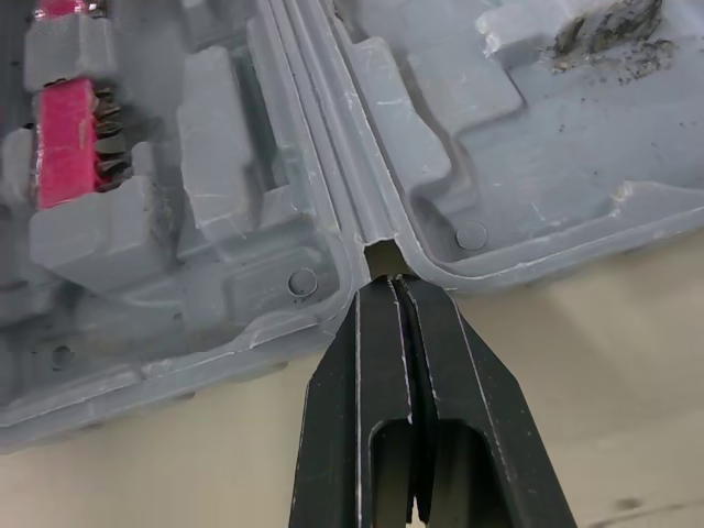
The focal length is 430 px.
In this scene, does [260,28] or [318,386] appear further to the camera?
[260,28]

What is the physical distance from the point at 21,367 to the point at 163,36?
117 mm

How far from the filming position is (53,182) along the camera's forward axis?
124 mm

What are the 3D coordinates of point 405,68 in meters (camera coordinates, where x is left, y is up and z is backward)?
(-0.016, 0.060, -0.131)

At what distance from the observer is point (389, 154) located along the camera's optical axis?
0.356 ft

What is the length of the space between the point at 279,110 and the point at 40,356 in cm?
9.6

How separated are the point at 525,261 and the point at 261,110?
0.285ft

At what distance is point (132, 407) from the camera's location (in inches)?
3.91

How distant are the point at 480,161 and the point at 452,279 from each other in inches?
1.75

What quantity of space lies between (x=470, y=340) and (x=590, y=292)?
5.5 centimetres

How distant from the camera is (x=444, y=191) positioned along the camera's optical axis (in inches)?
4.37

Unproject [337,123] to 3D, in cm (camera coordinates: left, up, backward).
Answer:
(0.4, 3.6, -11.0)

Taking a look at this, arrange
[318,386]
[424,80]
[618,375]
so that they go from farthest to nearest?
[424,80] → [618,375] → [318,386]

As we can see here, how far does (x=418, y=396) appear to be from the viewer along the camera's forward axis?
6.2cm

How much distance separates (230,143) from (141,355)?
6.2 cm

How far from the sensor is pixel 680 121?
0.373 feet

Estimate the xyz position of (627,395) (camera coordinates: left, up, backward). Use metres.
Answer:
(-0.064, -0.030, -0.099)

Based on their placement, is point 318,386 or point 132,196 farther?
point 132,196

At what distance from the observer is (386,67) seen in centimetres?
12.0

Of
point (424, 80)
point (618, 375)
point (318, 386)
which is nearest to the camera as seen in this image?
point (318, 386)

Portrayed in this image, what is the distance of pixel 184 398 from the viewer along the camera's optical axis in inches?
4.32

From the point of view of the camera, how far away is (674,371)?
0.327ft
